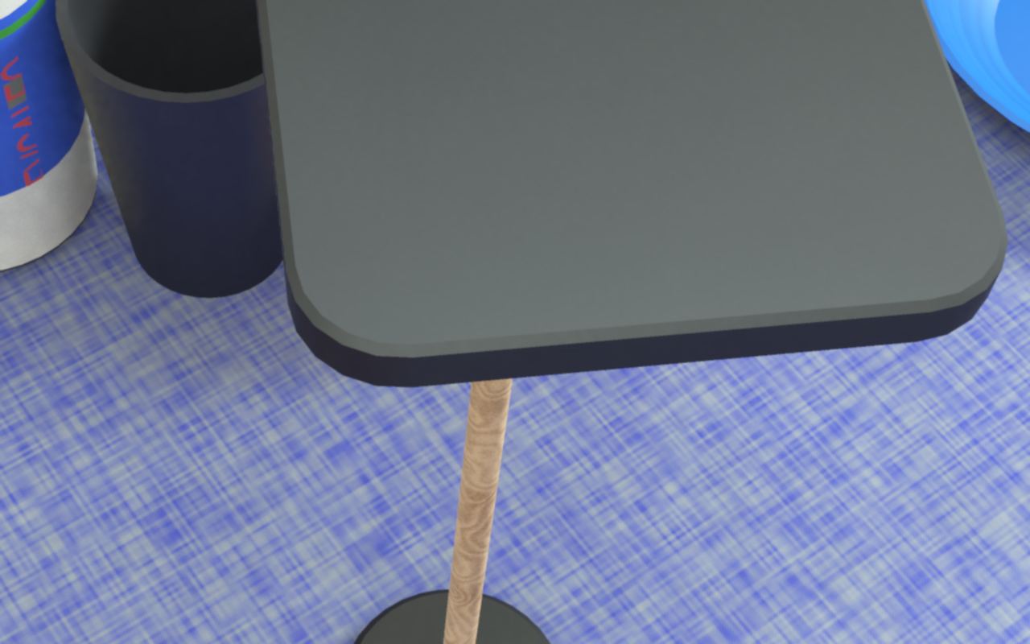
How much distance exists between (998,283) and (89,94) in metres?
0.273

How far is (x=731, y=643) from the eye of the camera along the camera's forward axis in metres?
0.493

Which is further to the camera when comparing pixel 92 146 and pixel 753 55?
pixel 92 146

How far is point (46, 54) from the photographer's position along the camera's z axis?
486 mm

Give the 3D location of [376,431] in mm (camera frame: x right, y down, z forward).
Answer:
(-38, 30, 521)

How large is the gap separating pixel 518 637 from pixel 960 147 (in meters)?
0.286

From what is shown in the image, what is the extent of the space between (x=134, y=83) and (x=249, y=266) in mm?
60

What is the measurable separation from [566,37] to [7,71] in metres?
0.288

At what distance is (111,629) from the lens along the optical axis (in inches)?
18.99

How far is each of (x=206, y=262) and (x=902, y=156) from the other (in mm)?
334

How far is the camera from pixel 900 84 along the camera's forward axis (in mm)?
223

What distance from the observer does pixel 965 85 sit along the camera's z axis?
2.003ft

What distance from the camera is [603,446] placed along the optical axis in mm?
524

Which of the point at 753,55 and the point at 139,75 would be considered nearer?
the point at 753,55

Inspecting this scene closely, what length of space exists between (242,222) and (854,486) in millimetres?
184

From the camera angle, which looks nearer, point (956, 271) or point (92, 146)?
point (956, 271)

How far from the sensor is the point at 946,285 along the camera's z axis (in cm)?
20.7

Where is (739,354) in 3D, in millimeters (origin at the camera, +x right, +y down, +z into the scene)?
(25, 4, 207)

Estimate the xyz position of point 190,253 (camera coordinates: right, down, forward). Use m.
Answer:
(-0.090, -0.019, 0.520)

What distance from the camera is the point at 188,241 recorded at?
1.685 feet

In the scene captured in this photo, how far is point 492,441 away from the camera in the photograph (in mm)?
364

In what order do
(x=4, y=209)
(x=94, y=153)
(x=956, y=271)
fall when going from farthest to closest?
(x=94, y=153)
(x=4, y=209)
(x=956, y=271)

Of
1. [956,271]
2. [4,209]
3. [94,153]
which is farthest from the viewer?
[94,153]
